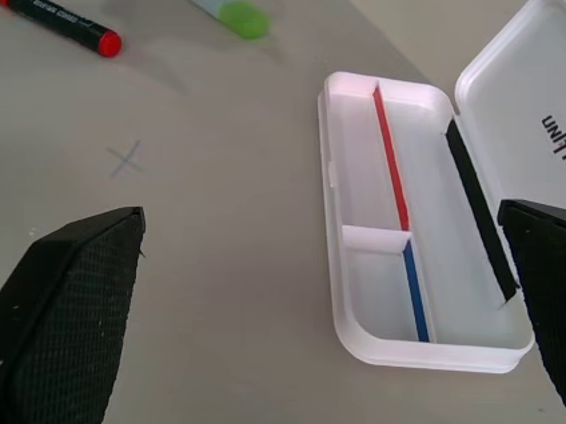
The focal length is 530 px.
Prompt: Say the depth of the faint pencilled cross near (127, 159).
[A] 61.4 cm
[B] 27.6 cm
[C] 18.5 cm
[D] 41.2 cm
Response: B

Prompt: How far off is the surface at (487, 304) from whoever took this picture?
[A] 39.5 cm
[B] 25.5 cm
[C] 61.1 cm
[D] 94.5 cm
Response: B

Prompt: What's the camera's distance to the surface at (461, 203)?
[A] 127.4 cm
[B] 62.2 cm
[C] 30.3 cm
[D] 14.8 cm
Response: C

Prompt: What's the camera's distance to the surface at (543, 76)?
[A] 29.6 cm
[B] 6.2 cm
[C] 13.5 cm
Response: A

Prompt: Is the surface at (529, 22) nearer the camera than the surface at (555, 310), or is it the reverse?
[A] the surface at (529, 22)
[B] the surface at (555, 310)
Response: B

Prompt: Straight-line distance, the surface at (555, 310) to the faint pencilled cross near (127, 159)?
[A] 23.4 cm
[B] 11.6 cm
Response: A

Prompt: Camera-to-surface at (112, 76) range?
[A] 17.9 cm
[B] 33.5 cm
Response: B

